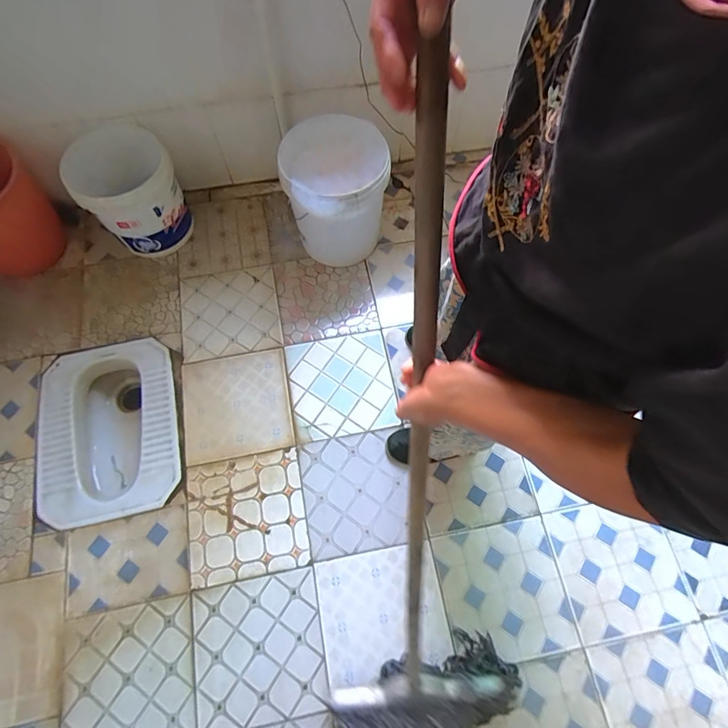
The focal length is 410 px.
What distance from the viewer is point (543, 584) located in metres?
1.01

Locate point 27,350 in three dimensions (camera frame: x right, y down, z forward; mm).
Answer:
(-936, -37, 1138)

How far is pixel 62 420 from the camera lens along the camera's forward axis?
1100 millimetres

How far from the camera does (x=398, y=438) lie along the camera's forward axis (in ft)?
3.60

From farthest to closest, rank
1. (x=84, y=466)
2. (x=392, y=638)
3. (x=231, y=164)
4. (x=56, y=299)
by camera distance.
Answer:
(x=231, y=164) → (x=56, y=299) → (x=84, y=466) → (x=392, y=638)

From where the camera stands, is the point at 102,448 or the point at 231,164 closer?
the point at 102,448

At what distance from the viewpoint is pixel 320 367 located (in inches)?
47.17

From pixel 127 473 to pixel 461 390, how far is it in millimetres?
1121

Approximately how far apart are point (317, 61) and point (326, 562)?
134.4 cm

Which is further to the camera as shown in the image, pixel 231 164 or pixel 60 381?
pixel 231 164

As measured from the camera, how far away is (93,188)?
3.611ft

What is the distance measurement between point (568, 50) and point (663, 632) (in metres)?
1.26

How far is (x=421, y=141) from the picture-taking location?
361 mm

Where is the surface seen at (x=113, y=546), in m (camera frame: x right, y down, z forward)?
(-0.613, 0.447, 1.004)

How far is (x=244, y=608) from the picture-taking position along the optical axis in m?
0.98

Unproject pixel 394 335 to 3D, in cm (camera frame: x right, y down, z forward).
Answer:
(9.3, -8.5, 123.3)

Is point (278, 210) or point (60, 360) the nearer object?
point (60, 360)

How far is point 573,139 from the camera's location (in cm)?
19.8

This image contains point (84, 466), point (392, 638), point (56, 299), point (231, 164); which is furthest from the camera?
point (231, 164)

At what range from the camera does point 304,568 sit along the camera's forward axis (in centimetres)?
101.0

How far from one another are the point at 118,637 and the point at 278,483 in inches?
19.07

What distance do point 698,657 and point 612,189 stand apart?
128.7 cm

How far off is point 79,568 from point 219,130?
127.9cm
